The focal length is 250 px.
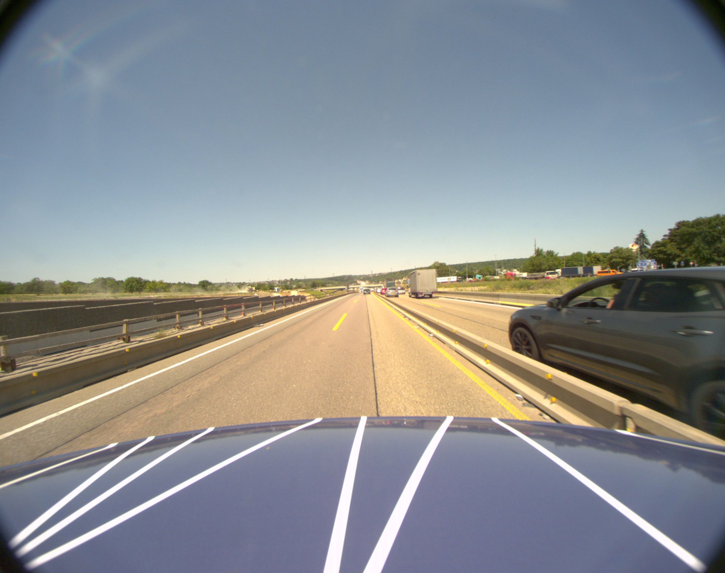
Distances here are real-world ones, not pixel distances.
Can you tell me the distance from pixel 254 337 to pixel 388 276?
64.4m

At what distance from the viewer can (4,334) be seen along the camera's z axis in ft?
81.3

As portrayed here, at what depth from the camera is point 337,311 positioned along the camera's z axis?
17594 mm

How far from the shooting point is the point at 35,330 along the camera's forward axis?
1068 inches

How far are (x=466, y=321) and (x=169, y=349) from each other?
34.5 ft

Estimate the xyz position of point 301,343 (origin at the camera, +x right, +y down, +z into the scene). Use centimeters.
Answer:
(-192, 166, 789)

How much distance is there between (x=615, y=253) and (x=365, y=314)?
102 meters

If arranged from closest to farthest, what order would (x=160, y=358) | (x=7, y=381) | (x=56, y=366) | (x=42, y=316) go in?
(x=160, y=358)
(x=7, y=381)
(x=56, y=366)
(x=42, y=316)

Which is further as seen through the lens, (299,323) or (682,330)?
(299,323)

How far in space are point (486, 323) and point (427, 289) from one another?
1735 centimetres

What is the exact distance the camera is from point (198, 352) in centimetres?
742

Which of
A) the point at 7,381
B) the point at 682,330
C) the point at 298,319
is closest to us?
the point at 682,330

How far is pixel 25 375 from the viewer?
758 centimetres

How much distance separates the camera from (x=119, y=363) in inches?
211

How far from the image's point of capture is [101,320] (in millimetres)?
33810

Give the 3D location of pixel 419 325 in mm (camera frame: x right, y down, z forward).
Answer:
(2108, 1365, 9560)

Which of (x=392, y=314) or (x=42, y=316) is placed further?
(x=42, y=316)

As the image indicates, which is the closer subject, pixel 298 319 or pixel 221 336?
pixel 221 336

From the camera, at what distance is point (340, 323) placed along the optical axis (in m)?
11.7

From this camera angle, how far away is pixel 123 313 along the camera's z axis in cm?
3679

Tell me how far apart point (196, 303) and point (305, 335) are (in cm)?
5391

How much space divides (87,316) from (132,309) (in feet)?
19.7

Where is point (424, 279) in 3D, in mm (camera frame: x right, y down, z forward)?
(6524, -1114, 27601)
